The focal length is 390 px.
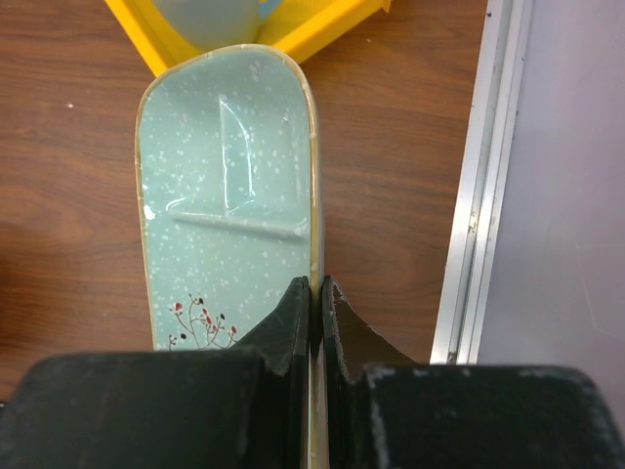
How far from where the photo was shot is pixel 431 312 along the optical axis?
1.122 feet

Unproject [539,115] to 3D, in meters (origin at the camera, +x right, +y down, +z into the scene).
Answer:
(0.193, -0.110, 0.335)

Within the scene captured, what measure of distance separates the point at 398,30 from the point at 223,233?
0.276 meters

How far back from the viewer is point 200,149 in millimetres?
191

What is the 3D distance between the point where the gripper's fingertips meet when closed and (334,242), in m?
0.199

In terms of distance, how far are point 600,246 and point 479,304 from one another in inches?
4.55

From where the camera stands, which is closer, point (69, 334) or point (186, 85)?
point (186, 85)

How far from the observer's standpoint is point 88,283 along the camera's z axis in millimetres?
355

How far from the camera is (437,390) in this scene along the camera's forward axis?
1.26 inches

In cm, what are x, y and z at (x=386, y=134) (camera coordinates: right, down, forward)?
(6.0, -9.6, 34.9)

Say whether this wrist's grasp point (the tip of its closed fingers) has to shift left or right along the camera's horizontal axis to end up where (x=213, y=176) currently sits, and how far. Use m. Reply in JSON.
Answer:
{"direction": "left", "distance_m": 0.052}

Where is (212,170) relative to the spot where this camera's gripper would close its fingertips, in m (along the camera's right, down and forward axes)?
(-0.052, -0.053, 0.042)

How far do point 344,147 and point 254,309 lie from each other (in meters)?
0.205

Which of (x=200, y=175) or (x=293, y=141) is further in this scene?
(x=200, y=175)

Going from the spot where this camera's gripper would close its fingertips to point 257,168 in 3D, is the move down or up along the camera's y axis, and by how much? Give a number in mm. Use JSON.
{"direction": "up", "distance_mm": 51}

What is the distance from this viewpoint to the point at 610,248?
0.806 ft

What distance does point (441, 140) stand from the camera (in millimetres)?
347

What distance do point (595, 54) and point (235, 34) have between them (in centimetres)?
28.5

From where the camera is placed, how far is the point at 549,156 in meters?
0.316

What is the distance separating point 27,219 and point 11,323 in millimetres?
99

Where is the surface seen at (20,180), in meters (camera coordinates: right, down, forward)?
(-0.284, -0.057, 0.361)

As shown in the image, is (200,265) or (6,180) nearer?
(200,265)

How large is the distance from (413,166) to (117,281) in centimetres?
29.2

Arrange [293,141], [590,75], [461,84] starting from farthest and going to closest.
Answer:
1. [461,84]
2. [590,75]
3. [293,141]

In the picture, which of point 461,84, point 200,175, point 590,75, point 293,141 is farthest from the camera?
point 461,84

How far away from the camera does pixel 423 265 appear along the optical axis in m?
0.344

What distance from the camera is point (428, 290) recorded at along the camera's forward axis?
34.3cm
